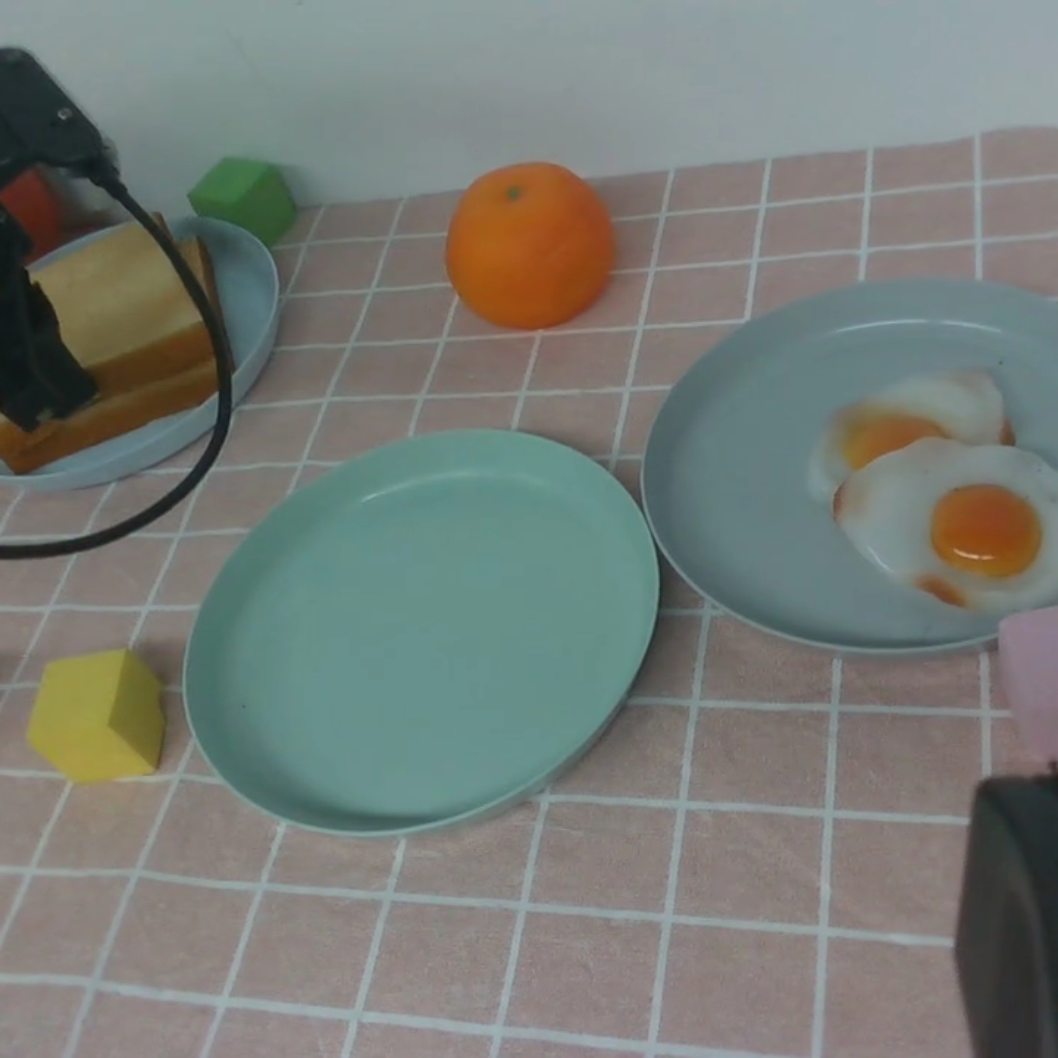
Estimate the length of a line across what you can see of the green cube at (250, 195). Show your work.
Actual span ~ 5.1 cm
Edge pixels: (204, 175), (296, 215)
Span in pixels = sqrt((296 - 204)**2 + (215 - 175)**2) = 100 px
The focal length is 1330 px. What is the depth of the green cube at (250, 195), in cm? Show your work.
Depth = focal length * actual span / span in pixels = 1330 * 5.1 / 100 = 67.8 cm
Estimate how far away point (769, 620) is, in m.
0.476
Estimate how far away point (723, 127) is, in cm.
64.4
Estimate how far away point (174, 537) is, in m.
0.592
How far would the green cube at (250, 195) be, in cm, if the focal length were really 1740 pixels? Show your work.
Depth = focal length * actual span / span in pixels = 1740 * 5.1 / 100 = 88.7 cm
